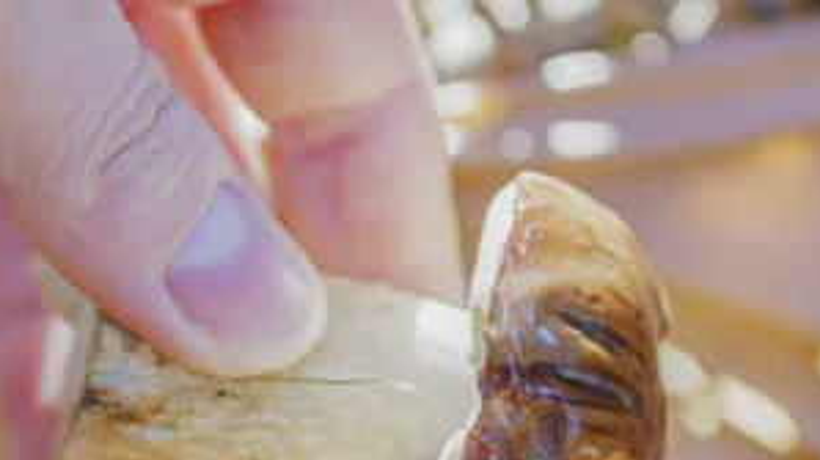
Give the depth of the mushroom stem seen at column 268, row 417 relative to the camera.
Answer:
24.8 cm
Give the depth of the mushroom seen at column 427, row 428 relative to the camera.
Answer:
24.5 cm
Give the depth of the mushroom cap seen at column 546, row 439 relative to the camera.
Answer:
22.4 cm
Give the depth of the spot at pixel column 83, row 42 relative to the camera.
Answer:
22.7 cm
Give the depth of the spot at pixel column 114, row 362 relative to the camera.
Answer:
24.7 cm
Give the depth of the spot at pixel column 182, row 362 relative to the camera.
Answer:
24.5 cm
